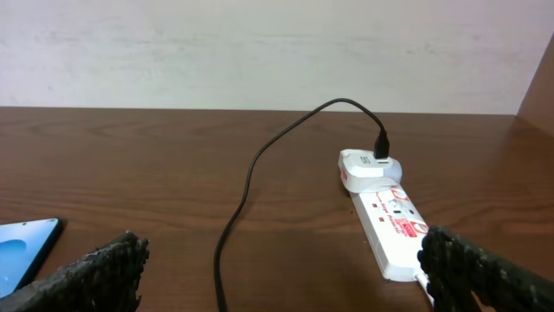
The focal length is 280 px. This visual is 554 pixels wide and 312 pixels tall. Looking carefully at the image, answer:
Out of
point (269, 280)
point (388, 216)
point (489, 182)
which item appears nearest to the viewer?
point (269, 280)

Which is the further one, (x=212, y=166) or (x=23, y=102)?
(x=23, y=102)

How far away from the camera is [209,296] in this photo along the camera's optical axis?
9.98 inches

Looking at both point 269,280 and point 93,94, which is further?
point 93,94

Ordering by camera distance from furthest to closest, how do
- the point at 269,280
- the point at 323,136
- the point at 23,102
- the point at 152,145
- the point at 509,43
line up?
the point at 23,102
the point at 509,43
the point at 323,136
the point at 152,145
the point at 269,280

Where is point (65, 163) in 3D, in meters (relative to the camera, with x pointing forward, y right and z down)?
(0.432, -0.325, 0.014)

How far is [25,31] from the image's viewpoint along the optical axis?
53.1 cm

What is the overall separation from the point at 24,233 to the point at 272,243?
10.52 inches

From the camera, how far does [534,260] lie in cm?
29.4

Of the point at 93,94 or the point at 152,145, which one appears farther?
the point at 93,94

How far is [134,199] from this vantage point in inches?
14.29

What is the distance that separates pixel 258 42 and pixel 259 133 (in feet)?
0.589

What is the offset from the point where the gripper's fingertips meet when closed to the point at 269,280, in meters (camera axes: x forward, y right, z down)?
(0.174, -0.004, 0.086)

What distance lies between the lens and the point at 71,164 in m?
0.430

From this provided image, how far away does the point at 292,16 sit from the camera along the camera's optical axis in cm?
52.4

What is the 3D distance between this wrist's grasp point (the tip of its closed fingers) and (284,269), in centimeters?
20.2

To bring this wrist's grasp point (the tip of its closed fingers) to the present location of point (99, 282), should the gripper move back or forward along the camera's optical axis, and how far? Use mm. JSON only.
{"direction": "back", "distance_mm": 23}

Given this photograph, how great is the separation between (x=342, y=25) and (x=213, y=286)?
496 mm

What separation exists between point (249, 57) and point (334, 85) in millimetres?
186

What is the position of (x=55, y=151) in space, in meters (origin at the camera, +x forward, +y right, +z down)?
(0.461, -0.362, -0.005)

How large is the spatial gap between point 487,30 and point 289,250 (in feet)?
1.904

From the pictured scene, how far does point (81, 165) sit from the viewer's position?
0.428 meters

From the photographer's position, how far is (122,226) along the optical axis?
0.323 metres

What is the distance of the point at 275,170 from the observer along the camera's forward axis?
0.427 metres

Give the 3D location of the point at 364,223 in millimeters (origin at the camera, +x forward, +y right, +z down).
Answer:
(322, 104, 79)

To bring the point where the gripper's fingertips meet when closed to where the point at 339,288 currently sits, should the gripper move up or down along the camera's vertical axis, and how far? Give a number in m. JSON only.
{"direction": "down", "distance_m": 0.091}

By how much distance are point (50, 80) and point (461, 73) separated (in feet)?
2.821
